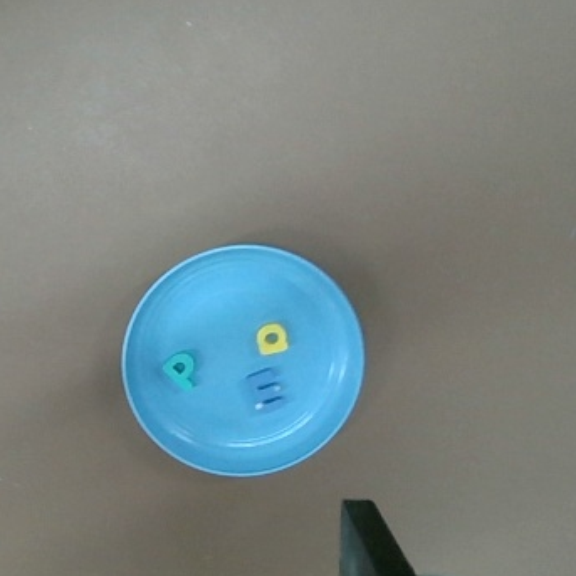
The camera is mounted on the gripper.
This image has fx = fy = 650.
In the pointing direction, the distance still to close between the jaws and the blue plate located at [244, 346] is 15.0 in.
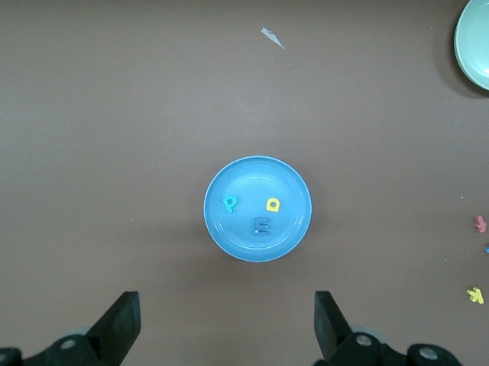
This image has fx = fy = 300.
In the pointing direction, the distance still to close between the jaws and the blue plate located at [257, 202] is 15.6 in.
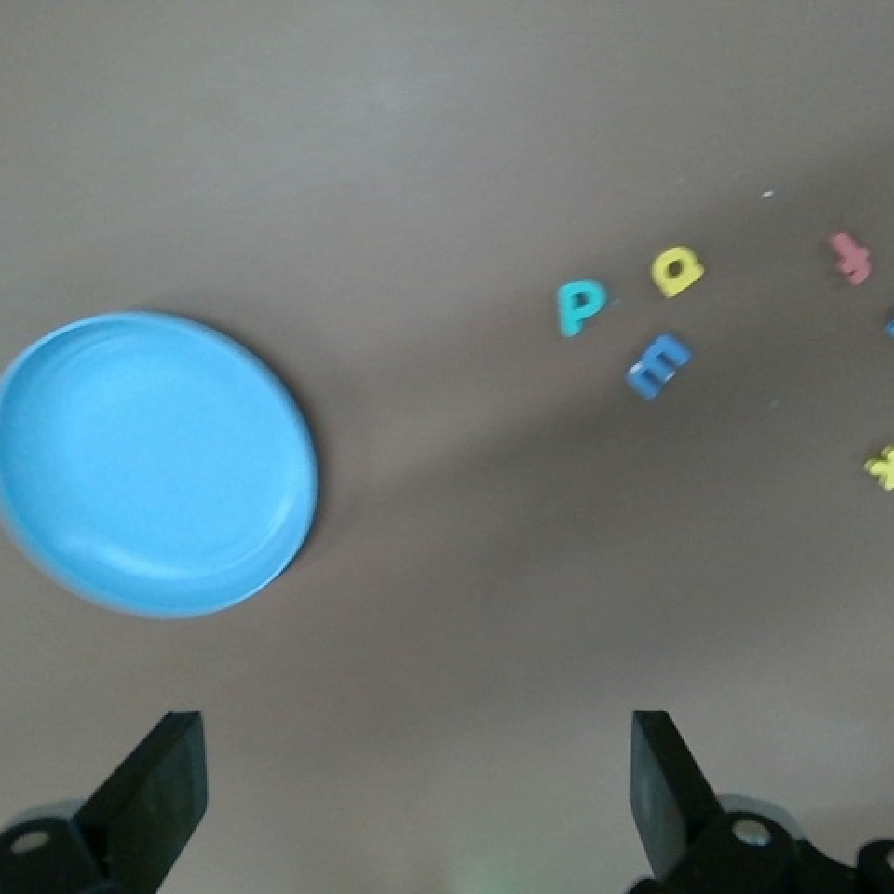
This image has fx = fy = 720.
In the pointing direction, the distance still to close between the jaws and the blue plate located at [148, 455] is 11.7 in.
